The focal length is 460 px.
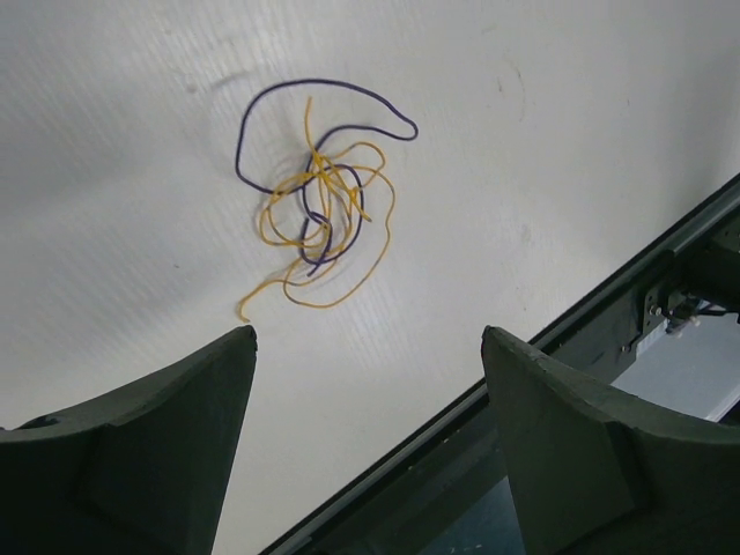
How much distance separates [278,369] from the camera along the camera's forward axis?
0.918 ft

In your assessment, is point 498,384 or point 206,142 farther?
point 206,142

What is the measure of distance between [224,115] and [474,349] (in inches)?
10.50

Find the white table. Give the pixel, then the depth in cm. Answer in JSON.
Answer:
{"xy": [520, 139], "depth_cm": 30.9}

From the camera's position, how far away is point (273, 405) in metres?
0.289

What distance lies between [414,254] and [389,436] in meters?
0.158

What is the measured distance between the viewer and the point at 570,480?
0.281 feet

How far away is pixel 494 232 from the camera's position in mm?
333

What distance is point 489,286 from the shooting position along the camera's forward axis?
0.356 meters

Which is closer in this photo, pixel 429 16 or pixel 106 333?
pixel 106 333

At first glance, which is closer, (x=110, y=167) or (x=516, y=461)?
(x=516, y=461)

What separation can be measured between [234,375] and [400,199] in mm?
176

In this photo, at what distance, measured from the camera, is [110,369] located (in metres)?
0.225

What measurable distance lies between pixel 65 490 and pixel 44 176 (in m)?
0.166

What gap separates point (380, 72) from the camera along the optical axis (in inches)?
9.28

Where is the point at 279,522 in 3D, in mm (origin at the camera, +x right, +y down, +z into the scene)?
(-71, 179, 340)

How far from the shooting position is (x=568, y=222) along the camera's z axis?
37.5cm

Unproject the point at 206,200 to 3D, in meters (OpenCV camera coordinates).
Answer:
(-0.080, -0.040, 0.216)
